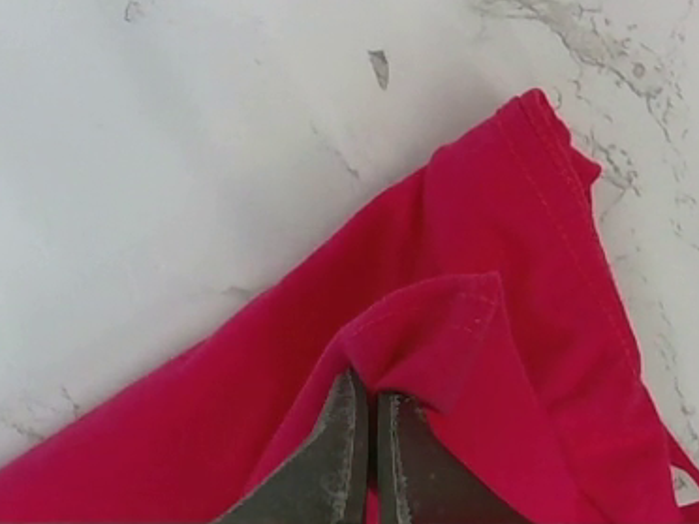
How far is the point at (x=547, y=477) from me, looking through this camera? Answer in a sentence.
The z-distance from the camera to the point at (x=547, y=477) is 0.199m.
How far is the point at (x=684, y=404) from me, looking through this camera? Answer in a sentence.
The z-distance from the camera to the point at (x=684, y=404) is 0.222m.
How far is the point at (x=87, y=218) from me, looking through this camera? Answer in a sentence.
The z-distance from the camera to the point at (x=87, y=218) is 0.222m.
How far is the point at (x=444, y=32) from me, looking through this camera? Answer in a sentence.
The z-distance from the camera to the point at (x=444, y=32) is 0.229m.
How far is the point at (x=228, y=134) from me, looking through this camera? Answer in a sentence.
The z-distance from the camera to the point at (x=228, y=134) is 0.225m.
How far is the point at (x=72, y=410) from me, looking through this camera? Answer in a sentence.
The z-distance from the camera to the point at (x=72, y=410) is 0.218m.
